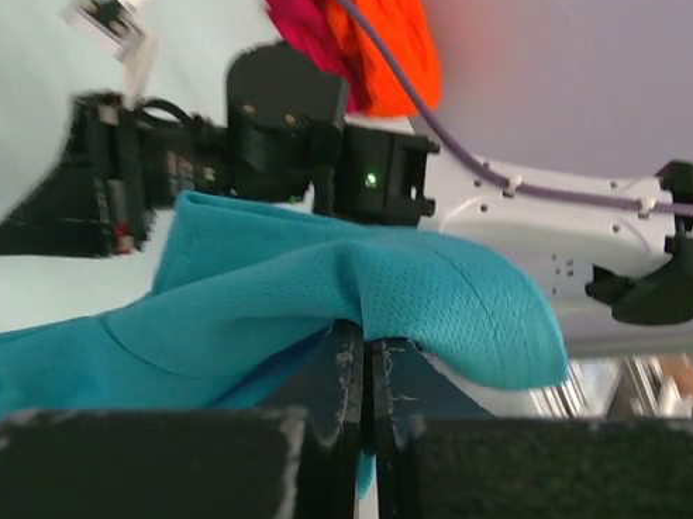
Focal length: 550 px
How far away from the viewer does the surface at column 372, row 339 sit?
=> Relative to the camera, the surface at column 372, row 339 sits at a depth of 112 mm.
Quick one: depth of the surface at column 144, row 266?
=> The surface at column 144, row 266 lies at roughly 539 mm from the camera.
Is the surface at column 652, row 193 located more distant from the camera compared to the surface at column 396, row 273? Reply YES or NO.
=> YES
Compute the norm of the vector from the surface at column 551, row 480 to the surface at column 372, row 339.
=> Measured point to point, the surface at column 551, row 480 and the surface at column 372, row 339 are 81 mm apart.
